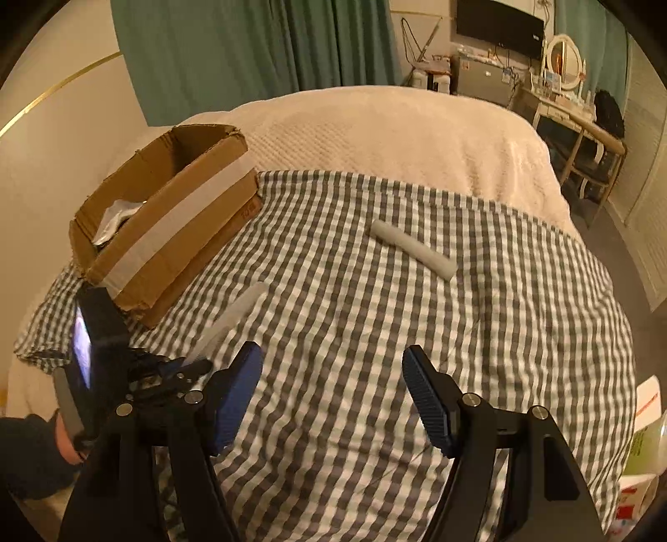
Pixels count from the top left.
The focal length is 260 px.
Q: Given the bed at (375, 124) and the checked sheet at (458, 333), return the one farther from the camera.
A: The bed is farther.
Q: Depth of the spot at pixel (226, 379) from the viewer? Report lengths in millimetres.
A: Estimated at 83 millimetres.
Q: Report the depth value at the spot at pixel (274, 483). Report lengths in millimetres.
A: The spot at pixel (274, 483) sits about 164 millimetres away.
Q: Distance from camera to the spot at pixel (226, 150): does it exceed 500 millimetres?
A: Nope.
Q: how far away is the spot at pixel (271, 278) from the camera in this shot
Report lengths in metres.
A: Around 0.288 metres.
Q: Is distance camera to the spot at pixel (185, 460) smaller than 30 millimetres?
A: Nope.
